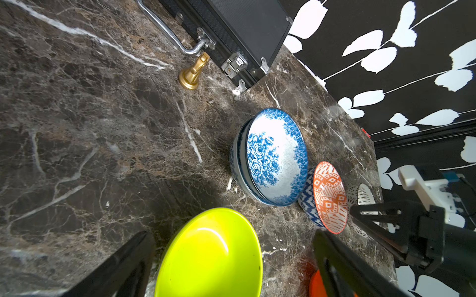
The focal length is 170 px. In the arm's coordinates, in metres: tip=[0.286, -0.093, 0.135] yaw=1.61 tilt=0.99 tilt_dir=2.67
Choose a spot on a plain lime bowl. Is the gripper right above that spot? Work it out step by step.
Plain lime bowl: at (210, 255)
Where the gripper would land: (186, 228)
Gap right in the picture ≈ 0.048 m
Gap up in the picture ≈ -0.032 m
Picture right, in the arm's axes = (cos(yaw), sin(yaw)) = (cos(1.61), sin(1.61)) = (-0.039, 0.999)
Picture up, in the arm's axes = (-sin(yaw), cos(yaw)) = (-0.999, -0.039)
Move = gap right × picture right + gap up × picture up = 0.048 × (-0.039, 0.999) + (-0.032) × (-0.999, -0.039) = (0.030, 0.049) m
Goal = tip + move = (0.286, -0.093) + (0.030, 0.049) = (0.316, -0.044) m
Length of the move = √(0.030² + 0.049²) = 0.057 m
Lined up (within 0.02 m)? 0.057 ≥ 0.02, so no
